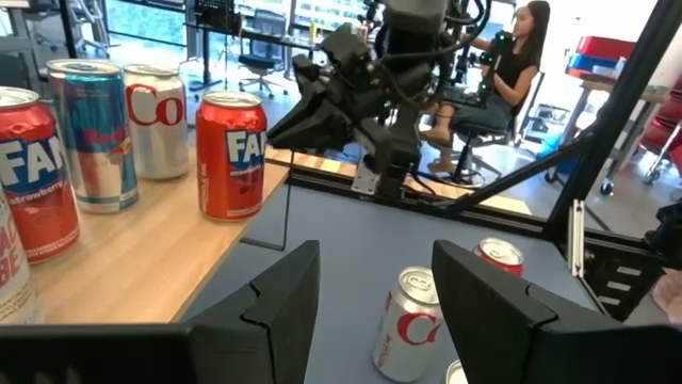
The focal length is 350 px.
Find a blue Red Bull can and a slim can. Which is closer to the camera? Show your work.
Blue Red Bull can: pixel (86, 80), depth: about 27.8 cm
Slim can: pixel (155, 86), depth: about 35.6 cm
Depths: 27.8 < 35.6
Closer: blue Red Bull can
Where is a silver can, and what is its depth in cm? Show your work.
Position in the image: (412, 318)
Endpoints: (382, 317), (437, 331)
Size in the image = sqrt((437 - 382)^2 + (331 - 317)^2) = 57 px
True size: about 5.8 cm
Distance from the camera = focal length * true size / size in the image = 350 * 5.8 / 57 = 35.6 cm
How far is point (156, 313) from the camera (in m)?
0.247
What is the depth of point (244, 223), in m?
0.371
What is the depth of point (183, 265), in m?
0.299
